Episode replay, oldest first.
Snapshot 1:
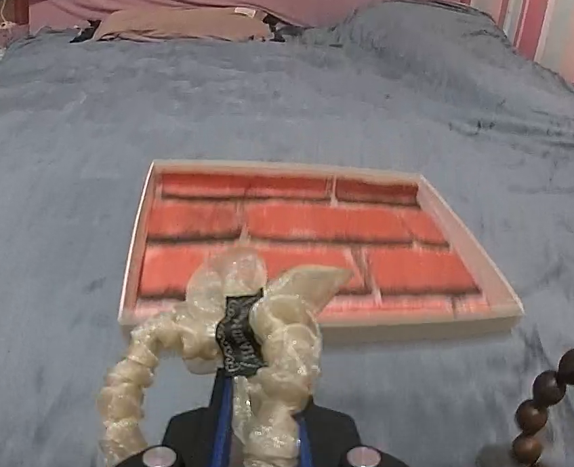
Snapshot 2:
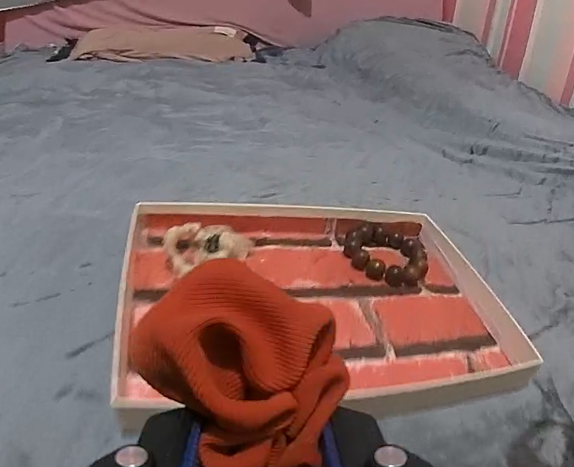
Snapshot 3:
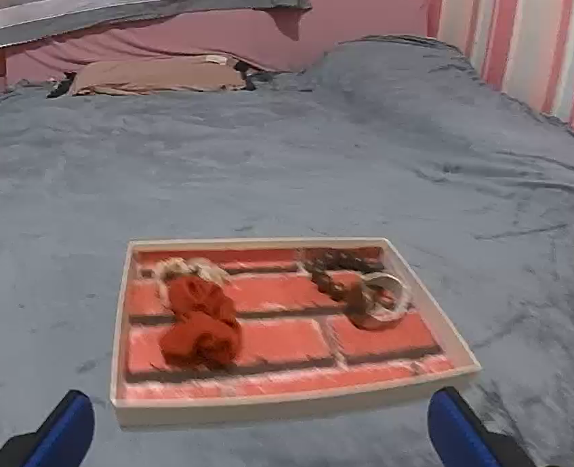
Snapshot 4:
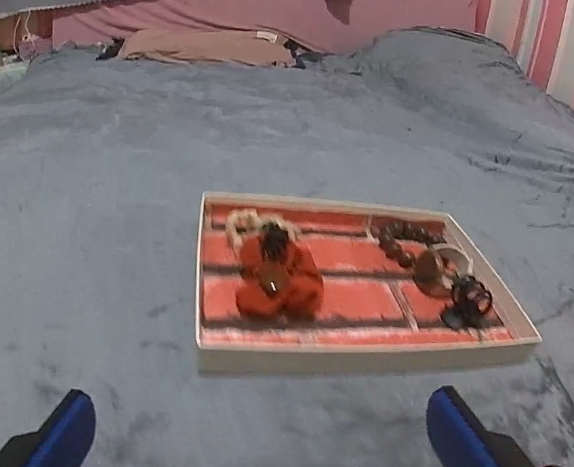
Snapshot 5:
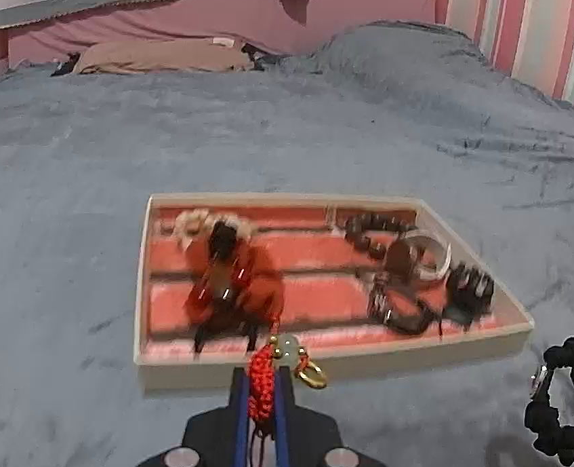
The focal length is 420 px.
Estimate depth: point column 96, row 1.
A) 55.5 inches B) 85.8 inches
A)
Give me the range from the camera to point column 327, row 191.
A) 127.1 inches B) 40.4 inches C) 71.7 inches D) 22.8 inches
D)
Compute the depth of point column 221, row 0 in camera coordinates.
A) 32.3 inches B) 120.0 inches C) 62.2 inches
C)
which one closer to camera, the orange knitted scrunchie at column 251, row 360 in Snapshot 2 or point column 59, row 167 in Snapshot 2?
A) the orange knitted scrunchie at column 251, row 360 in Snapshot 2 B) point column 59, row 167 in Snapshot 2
A)
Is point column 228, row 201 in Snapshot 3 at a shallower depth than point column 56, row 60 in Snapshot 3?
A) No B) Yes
B)
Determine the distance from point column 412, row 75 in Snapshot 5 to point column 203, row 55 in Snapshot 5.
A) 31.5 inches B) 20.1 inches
A)
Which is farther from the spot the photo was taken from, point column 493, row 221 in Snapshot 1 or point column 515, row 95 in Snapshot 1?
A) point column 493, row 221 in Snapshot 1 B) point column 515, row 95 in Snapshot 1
B)
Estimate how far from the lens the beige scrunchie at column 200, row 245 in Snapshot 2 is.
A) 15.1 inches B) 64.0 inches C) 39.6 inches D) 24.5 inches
A)
